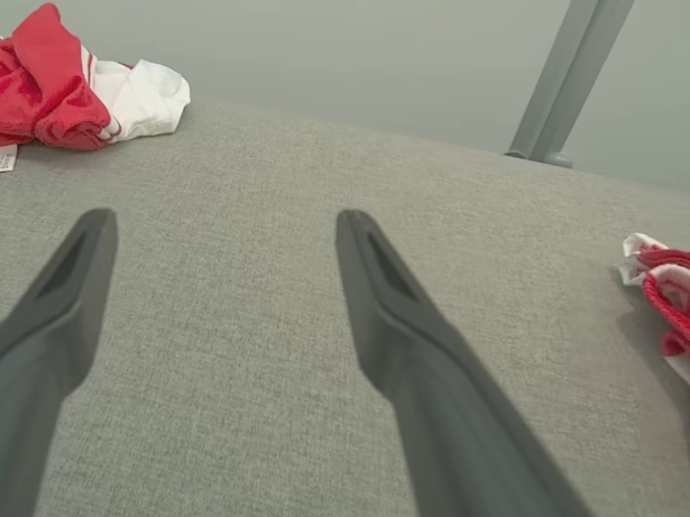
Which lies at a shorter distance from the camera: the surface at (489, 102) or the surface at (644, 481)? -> the surface at (644, 481)
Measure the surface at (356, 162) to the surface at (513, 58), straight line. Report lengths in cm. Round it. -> 40 centimeters
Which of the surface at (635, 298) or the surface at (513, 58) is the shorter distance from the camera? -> the surface at (635, 298)
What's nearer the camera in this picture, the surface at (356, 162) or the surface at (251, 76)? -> the surface at (356, 162)
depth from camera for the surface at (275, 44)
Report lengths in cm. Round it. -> 67 centimeters
